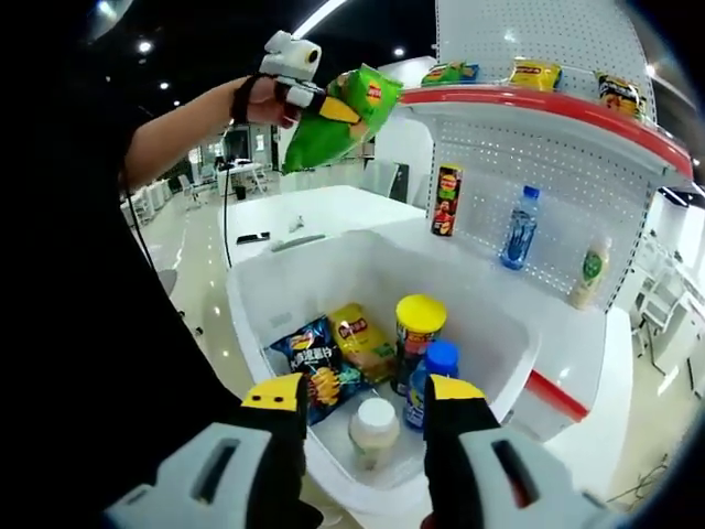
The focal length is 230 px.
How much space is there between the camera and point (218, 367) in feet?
3.871

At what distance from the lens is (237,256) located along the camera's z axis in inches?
34.00

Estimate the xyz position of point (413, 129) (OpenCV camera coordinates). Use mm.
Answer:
(683, -1827, 2702)

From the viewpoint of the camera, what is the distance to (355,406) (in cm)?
36.9

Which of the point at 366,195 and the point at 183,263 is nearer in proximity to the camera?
the point at 366,195

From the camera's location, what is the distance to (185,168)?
4.857 meters

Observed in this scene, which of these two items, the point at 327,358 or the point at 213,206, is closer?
the point at 327,358

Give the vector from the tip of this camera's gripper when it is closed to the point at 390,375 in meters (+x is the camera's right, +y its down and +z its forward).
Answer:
(0.044, 0.164, 0.296)

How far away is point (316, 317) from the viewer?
19.70 inches

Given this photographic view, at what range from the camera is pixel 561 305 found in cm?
37.0

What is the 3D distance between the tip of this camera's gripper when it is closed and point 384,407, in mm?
131

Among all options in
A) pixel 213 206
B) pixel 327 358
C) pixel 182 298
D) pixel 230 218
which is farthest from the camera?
pixel 213 206

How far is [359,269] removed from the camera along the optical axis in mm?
516

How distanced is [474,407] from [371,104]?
11.15 inches

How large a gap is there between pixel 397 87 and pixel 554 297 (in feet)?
1.732

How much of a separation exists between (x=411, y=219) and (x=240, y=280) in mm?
584

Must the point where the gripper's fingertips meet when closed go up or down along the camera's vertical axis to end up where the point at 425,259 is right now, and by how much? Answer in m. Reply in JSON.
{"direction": "up", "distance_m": 0.065}

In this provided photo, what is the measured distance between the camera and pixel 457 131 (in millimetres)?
598

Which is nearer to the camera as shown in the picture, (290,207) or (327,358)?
(327,358)

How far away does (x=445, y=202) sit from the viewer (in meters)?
0.599

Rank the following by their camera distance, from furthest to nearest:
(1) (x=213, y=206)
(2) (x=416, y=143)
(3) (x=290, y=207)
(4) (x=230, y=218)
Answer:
1. (1) (x=213, y=206)
2. (2) (x=416, y=143)
3. (3) (x=290, y=207)
4. (4) (x=230, y=218)

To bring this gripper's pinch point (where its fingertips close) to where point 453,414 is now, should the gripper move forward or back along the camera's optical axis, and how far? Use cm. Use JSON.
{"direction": "back", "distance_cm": 6.1}

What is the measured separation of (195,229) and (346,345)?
4.169 m

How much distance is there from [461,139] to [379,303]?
0.554m

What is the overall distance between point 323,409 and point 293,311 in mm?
209

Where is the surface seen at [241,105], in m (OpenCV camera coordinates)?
(-0.177, -0.233, 0.245)

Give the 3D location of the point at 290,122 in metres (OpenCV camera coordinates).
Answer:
(-0.116, -0.227, 0.308)
